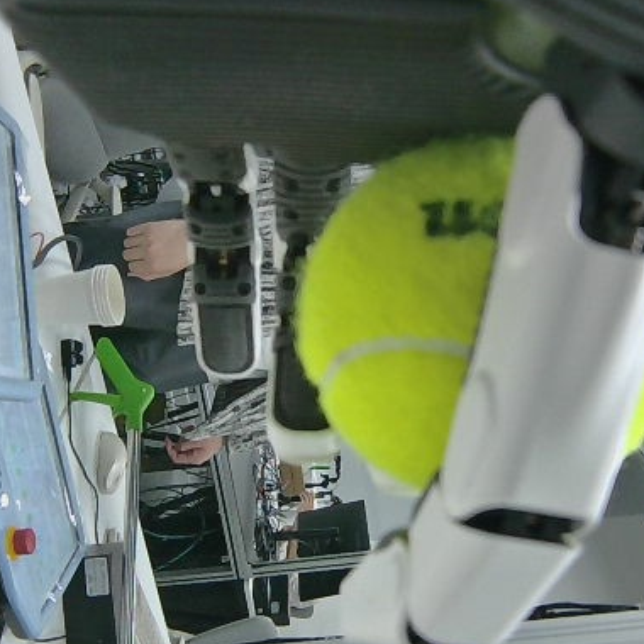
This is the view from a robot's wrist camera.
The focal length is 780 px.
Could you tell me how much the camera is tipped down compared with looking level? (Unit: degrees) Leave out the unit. 3
